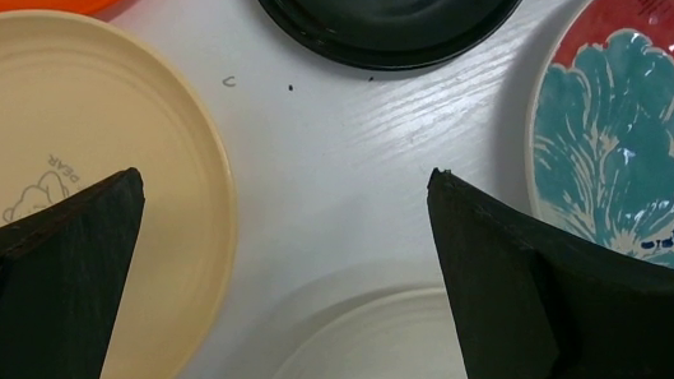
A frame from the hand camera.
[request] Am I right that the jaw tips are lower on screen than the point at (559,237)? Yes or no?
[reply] No
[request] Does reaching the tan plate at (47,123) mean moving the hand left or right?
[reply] left
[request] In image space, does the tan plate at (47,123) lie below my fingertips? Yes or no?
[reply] No
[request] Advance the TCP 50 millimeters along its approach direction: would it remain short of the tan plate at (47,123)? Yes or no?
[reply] Yes
